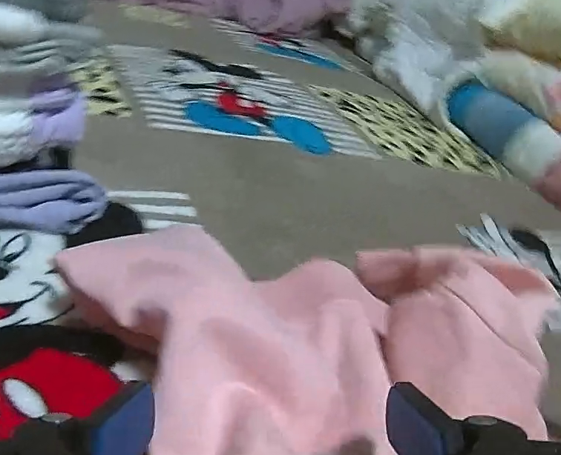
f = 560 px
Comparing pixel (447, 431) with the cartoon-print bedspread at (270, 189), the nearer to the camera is pixel (447, 431).
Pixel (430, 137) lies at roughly 88.0 cm from the camera.
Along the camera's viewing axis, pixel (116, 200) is 40.1 cm out.
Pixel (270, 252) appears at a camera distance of 41.1 cm.
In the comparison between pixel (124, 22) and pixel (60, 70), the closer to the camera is pixel (60, 70).
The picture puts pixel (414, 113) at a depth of 100.1 cm.
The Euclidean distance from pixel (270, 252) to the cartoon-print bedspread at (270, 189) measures 11.1 cm.
